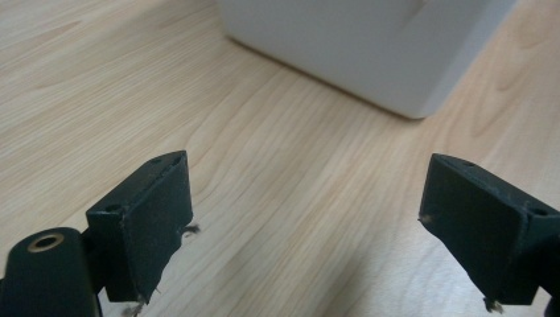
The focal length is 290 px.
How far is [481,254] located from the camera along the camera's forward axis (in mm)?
72

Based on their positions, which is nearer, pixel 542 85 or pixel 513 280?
pixel 513 280

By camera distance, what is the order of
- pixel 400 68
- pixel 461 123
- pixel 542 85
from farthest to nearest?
pixel 542 85, pixel 461 123, pixel 400 68

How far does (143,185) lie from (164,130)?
98 millimetres

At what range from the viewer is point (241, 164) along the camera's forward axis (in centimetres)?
15.0

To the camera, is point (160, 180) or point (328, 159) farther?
point (328, 159)

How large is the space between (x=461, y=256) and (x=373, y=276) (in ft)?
0.152

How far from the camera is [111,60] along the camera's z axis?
7.78 inches

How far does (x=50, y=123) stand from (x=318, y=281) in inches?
6.74

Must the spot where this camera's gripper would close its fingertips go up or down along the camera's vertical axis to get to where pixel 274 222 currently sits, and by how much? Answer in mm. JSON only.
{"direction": "down", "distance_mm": 22}

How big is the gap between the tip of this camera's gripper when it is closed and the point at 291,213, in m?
0.028

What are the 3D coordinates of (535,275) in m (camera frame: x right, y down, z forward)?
(0.058, 0.027, 0.065)

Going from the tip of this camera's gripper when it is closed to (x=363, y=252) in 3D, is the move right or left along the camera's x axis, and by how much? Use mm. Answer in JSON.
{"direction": "right", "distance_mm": 27}

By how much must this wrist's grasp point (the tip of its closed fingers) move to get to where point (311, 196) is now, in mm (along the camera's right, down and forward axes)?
(5, 11, 26)

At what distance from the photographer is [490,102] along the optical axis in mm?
177

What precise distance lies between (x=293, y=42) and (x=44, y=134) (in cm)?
15.2

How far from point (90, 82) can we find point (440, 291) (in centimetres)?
22.5

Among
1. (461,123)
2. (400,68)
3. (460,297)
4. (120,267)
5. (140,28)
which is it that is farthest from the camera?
(140,28)

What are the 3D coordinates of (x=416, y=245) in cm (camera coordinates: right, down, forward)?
(6.0, 3.8, 12.6)

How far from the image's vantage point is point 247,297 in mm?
114

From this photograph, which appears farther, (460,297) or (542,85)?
(542,85)

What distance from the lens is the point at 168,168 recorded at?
0.268 feet

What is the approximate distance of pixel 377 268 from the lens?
12.0 cm

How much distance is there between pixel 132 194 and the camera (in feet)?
0.223

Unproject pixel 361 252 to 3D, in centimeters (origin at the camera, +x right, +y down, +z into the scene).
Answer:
(3.5, 4.1, 12.4)

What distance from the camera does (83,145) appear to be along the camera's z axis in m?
0.155

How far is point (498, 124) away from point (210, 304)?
182 millimetres
